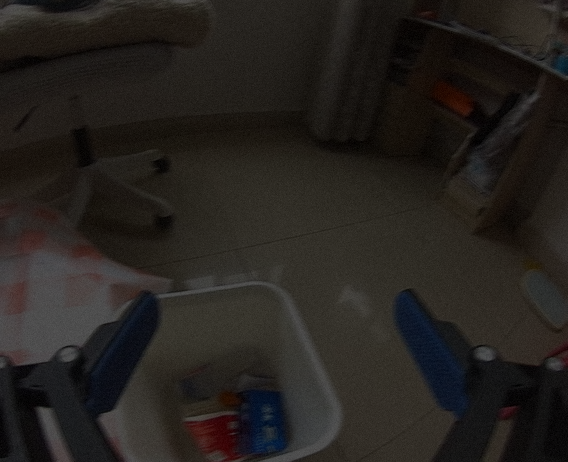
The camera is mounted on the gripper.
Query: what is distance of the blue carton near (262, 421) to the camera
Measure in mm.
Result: 367
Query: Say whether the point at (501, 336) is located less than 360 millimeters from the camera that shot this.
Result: No
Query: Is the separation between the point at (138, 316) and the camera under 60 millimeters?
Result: No
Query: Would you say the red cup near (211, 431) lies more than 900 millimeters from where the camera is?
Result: No
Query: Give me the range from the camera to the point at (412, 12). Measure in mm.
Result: 1184
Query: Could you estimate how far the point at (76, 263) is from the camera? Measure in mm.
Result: 342
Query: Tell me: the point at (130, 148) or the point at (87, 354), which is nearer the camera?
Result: point at (87, 354)
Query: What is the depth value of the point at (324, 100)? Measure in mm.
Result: 1174
